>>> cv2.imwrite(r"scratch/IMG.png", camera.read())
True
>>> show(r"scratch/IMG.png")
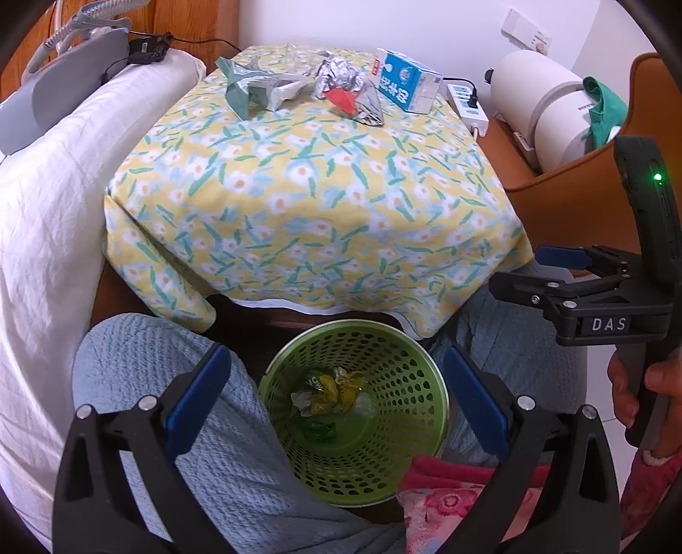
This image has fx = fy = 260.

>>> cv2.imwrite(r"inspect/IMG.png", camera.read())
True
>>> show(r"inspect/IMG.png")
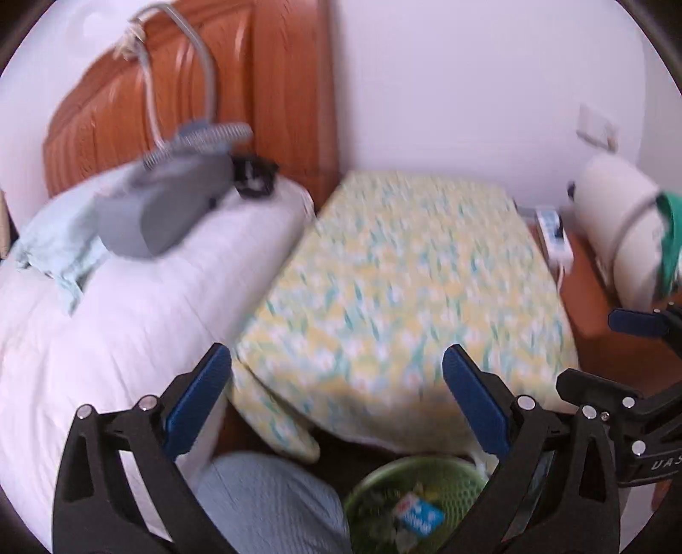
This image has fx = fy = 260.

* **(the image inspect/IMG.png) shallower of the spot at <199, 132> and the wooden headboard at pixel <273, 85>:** The spot at <199, 132>
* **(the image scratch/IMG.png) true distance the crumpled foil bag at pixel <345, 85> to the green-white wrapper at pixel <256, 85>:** 113 mm
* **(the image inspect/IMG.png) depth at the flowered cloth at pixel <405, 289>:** 307 mm
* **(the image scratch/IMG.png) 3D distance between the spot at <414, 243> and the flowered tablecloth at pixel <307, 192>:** 103 mm
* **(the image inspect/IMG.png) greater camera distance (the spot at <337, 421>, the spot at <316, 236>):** The spot at <316, 236>
